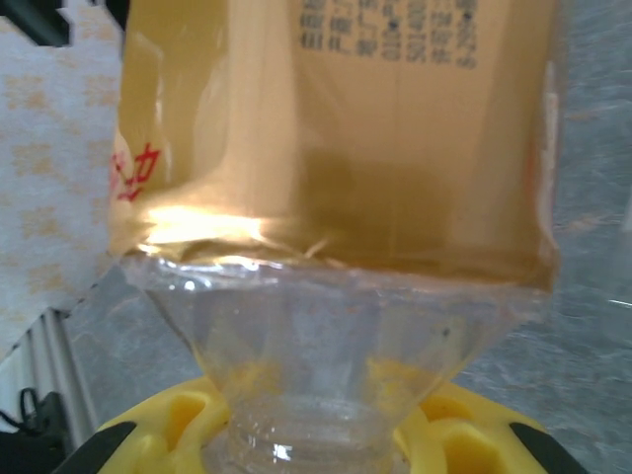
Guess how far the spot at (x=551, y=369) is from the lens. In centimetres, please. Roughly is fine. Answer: 21 cm
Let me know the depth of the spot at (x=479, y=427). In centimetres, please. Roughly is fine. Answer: 6 cm
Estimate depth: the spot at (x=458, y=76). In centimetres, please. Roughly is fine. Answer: 6 cm
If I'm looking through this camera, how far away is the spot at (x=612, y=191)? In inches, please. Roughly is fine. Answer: 10 in
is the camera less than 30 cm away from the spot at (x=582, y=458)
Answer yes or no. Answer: Yes
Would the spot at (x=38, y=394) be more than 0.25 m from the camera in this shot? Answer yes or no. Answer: Yes
